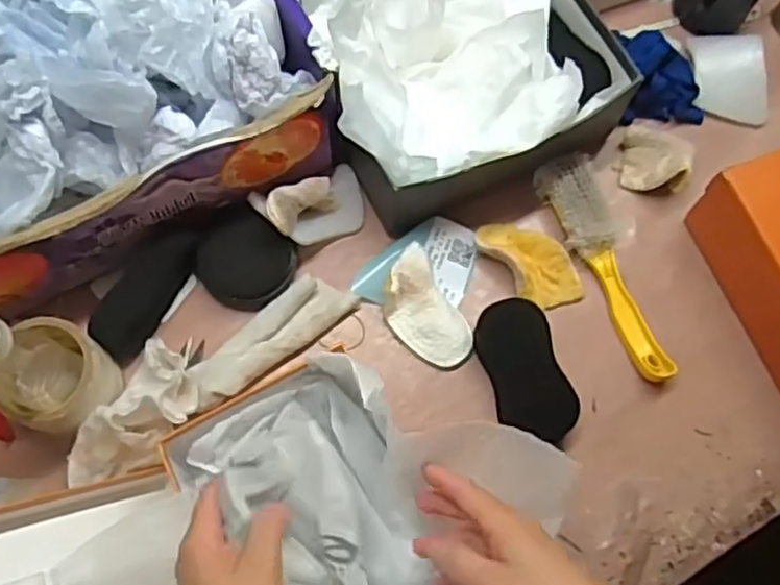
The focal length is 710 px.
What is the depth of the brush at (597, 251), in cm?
66.1
